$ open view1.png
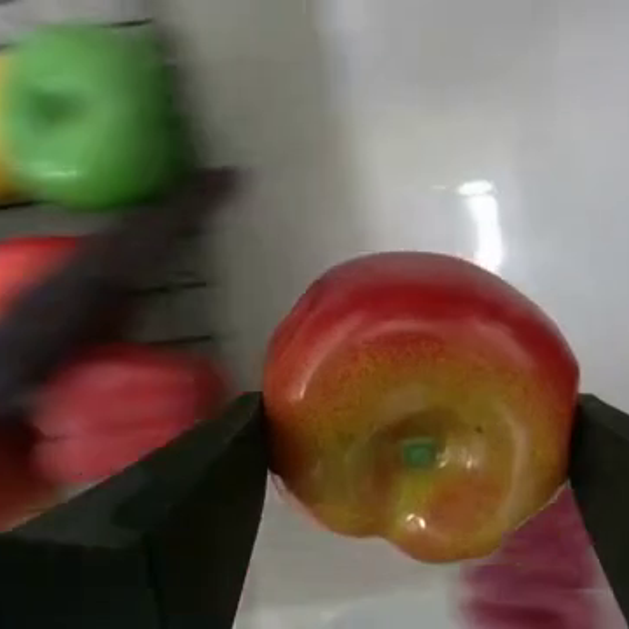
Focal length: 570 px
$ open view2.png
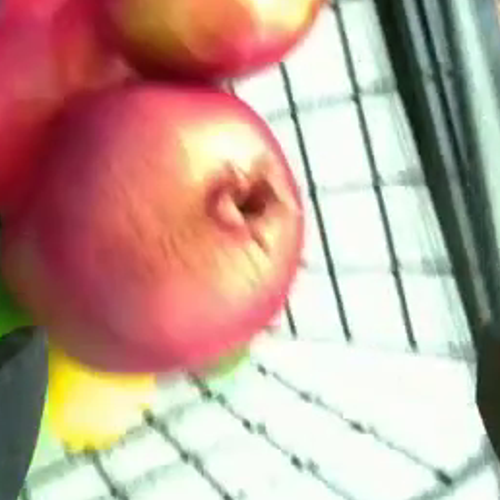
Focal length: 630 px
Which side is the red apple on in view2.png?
left
